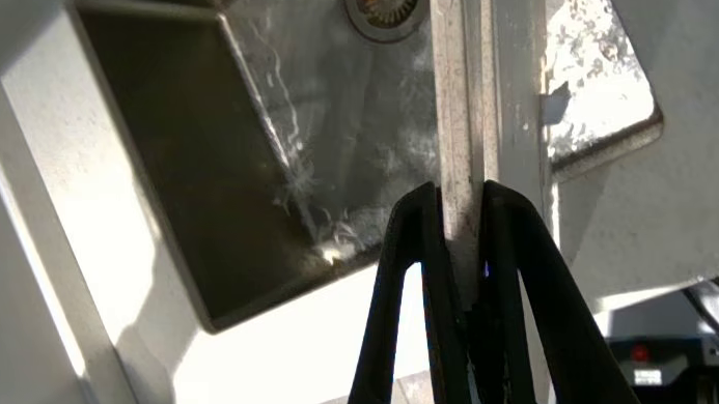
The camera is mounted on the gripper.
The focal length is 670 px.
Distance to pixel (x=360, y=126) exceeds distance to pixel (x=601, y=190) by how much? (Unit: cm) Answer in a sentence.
The depth of pixel (x=360, y=126) exceeds that of pixel (x=601, y=190) by 38.6 centimeters.
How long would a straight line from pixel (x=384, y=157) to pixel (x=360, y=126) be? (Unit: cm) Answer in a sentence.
Measured in 3D, the distance from pixel (x=384, y=157) to pixel (x=360, y=126) is 5.2 centimeters.
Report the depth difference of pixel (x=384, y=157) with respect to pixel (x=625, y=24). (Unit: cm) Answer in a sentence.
Along the optical axis, pixel (x=384, y=157) lies beyond pixel (x=625, y=24) by 39.6 centimeters.
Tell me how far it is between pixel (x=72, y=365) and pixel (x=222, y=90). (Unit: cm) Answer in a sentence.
The straight-line distance between pixel (x=72, y=365) and pixel (x=222, y=90) is 38.1 centimeters.
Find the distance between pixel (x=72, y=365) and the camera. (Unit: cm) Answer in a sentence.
The depth at pixel (x=72, y=365) is 79.4 centimeters.
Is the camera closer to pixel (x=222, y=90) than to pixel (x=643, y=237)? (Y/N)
N.
